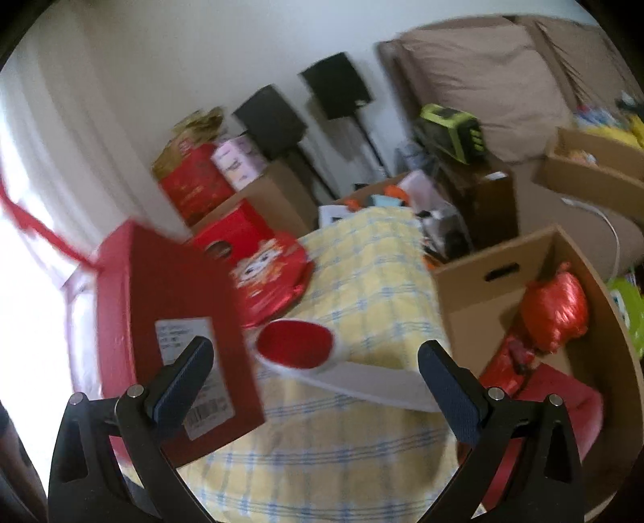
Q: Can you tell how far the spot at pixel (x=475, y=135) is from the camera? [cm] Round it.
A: 34 centimeters
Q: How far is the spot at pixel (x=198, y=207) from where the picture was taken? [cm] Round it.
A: 82 centimeters
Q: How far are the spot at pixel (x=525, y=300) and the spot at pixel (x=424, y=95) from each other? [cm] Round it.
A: 77 centimeters
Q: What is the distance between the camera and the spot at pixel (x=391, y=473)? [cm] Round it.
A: 12 centimeters
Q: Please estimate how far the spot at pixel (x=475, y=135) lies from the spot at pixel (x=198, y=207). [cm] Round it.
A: 87 centimeters
